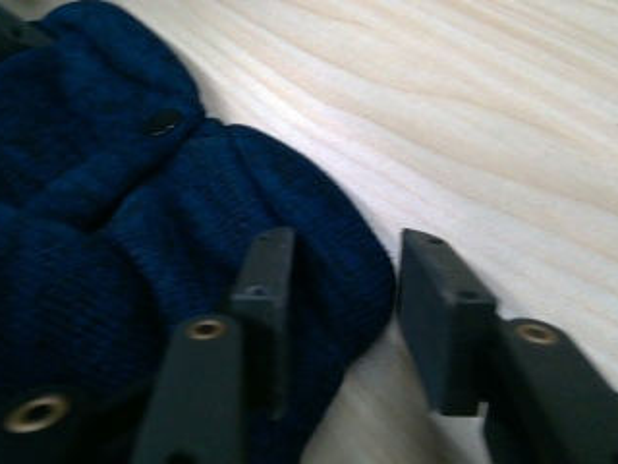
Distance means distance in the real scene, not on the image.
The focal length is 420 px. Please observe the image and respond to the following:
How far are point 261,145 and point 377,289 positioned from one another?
0.159ft

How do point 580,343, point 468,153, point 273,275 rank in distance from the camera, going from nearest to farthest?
point 273,275, point 580,343, point 468,153

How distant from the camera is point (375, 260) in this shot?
0.305 feet

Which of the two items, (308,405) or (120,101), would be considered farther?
(120,101)

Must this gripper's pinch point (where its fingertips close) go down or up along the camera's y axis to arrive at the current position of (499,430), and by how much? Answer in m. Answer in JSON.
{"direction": "down", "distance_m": 0.025}

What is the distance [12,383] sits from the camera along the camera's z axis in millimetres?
76

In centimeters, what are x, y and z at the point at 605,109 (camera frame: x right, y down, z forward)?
(9.2, -3.8, 13.0)

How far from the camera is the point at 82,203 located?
101 mm

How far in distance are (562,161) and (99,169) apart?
130 millimetres

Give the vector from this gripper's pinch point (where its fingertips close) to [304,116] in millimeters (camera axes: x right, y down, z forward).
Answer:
(-9, -45, 29)

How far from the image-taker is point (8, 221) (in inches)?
3.62

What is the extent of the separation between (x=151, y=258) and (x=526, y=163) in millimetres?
108

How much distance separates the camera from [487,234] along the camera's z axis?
118 millimetres

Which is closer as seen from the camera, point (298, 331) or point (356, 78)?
point (298, 331)

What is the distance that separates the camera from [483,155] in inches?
5.04

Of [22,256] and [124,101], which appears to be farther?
[124,101]

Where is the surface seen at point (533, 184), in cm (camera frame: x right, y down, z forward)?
(6.6, -1.4, 12.2)

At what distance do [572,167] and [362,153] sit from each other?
6.2 cm

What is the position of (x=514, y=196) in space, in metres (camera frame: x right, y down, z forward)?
(0.059, -0.010, 0.122)

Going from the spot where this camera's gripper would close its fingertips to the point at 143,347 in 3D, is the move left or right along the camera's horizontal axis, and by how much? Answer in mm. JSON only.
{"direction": "left", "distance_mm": 41}

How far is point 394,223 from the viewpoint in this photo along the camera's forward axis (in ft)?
0.40

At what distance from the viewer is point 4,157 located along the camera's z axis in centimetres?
11.4

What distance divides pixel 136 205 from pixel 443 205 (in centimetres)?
8.3

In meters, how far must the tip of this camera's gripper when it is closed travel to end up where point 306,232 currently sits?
0.02

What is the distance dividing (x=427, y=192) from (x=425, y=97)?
3.6cm

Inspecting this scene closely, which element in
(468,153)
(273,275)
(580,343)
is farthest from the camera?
(468,153)

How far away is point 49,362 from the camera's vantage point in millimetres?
79
